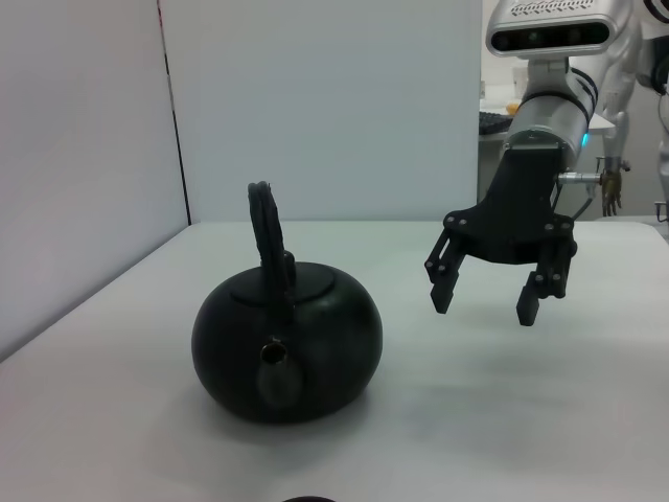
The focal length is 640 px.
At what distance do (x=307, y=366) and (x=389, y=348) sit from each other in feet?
0.464

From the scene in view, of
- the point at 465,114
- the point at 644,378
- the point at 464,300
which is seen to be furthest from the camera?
the point at 465,114

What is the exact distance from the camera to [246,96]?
827 mm

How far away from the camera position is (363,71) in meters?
0.789

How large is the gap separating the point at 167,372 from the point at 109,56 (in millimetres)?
381

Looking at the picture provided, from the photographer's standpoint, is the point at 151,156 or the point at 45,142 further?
the point at 151,156

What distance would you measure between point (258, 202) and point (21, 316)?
1.016 ft

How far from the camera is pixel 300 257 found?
2.425 ft

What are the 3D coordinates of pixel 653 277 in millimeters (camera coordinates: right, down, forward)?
(310, 23, 611)

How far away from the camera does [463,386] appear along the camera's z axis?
457 mm

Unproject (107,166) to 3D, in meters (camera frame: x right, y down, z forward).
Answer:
(-0.242, -0.095, 0.705)

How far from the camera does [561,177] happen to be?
420 millimetres

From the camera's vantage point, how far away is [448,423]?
41.8cm

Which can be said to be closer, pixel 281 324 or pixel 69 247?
pixel 281 324

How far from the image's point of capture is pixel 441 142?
31.80 inches

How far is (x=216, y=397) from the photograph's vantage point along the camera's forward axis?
1.400ft

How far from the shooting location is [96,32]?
677mm

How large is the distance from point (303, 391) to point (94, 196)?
39.9cm

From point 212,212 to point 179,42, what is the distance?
22.8cm

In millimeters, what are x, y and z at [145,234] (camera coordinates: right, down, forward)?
(-224, -23, 788)

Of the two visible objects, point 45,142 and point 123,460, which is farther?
point 45,142

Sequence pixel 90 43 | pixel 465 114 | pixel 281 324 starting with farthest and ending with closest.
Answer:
pixel 465 114 → pixel 90 43 → pixel 281 324

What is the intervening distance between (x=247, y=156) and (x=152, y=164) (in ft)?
0.416
